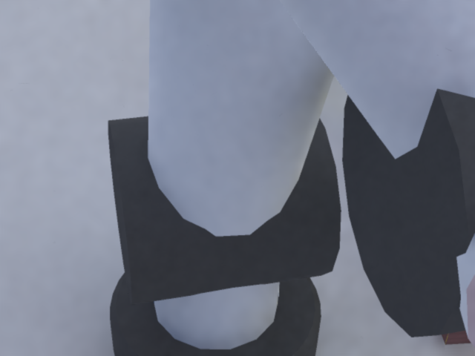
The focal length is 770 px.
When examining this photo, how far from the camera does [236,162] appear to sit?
30.7cm

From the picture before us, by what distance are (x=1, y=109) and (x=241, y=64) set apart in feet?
1.509

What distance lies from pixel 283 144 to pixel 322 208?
0.075m

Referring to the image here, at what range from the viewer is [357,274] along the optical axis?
1.724 ft

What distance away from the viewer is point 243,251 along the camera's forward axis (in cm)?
37.0

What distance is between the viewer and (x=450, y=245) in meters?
0.213

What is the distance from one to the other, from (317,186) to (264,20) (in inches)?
5.79

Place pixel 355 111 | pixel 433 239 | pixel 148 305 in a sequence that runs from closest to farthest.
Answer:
pixel 433 239
pixel 355 111
pixel 148 305

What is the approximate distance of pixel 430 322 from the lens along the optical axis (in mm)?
232

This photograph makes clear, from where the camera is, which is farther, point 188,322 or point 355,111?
point 188,322

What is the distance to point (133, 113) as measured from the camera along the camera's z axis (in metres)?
0.666

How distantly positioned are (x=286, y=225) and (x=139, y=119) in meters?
0.093

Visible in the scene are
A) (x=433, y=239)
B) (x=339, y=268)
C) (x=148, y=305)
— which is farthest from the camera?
(x=339, y=268)

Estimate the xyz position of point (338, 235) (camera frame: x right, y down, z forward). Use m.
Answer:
(0.049, 0.028, 0.378)

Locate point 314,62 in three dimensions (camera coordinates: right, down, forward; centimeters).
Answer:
(2.6, -3.9, 26.5)

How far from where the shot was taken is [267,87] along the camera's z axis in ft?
0.875

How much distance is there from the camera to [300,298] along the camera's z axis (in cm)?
46.1

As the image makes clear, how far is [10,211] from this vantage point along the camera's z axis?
566 mm

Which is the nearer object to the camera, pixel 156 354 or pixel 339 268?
pixel 156 354

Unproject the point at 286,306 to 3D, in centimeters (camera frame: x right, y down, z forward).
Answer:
(2.9, 7.6, 45.5)

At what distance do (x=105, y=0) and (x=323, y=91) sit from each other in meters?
0.584

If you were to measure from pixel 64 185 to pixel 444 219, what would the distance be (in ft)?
1.377

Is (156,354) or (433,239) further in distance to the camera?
(156,354)
